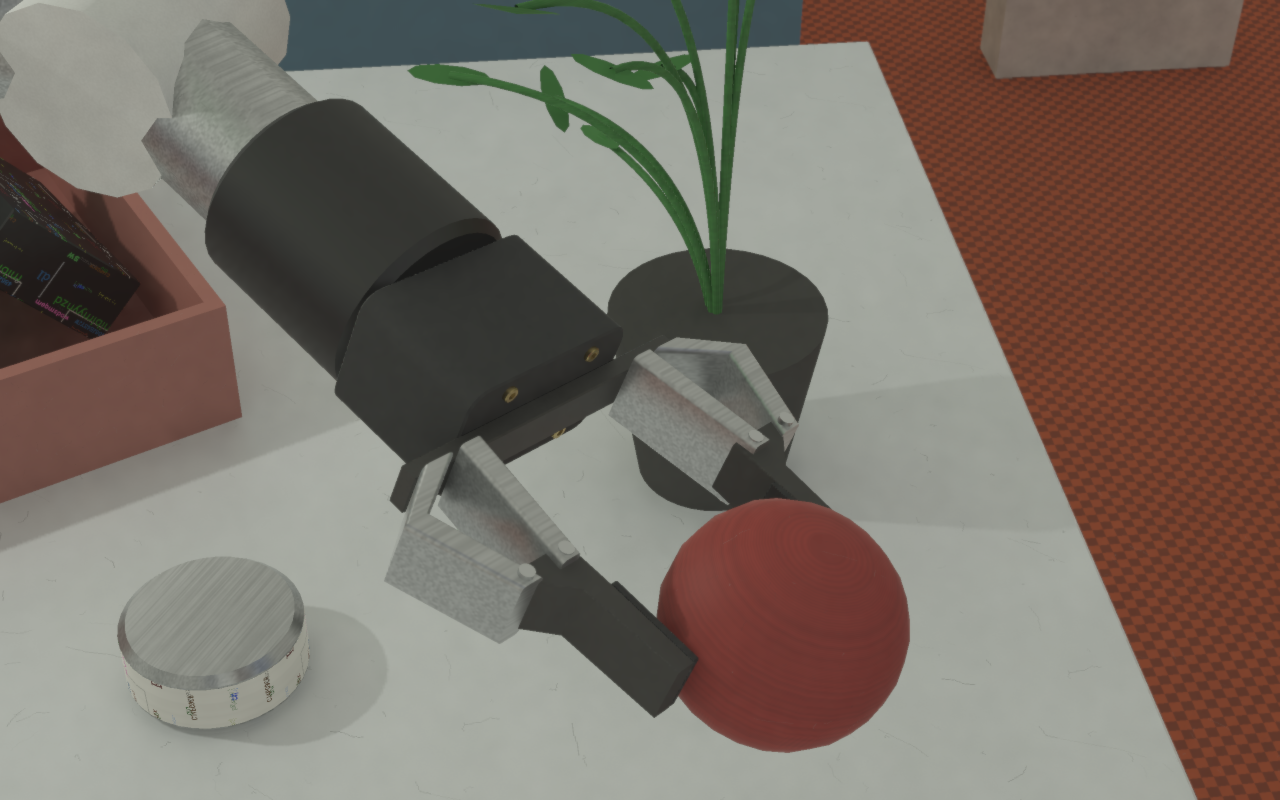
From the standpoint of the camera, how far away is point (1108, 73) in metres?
2.757

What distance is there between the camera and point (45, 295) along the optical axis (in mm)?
1062

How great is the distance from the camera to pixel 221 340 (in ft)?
3.430

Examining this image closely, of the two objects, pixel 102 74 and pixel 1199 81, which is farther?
pixel 1199 81

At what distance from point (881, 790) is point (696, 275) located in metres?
0.283

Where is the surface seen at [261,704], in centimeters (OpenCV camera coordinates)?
(-17.2, 13.8, 90.6)

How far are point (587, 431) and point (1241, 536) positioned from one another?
115.6 centimetres

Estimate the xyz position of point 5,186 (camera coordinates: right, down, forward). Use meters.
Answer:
(-0.346, -0.116, 1.087)

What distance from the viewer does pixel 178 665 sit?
0.892 m

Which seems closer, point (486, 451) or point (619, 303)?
point (486, 451)

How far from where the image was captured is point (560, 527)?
40.02 inches

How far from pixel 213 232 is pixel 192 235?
652mm

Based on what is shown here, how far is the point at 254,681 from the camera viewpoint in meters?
0.895

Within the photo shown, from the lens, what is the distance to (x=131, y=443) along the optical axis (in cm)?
105.0

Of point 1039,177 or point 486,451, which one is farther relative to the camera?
point 1039,177

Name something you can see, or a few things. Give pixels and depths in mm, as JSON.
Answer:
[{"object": "can", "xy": [214, 642], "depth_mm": 903}]

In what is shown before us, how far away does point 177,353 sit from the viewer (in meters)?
1.034

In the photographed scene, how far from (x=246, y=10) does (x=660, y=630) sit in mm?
249
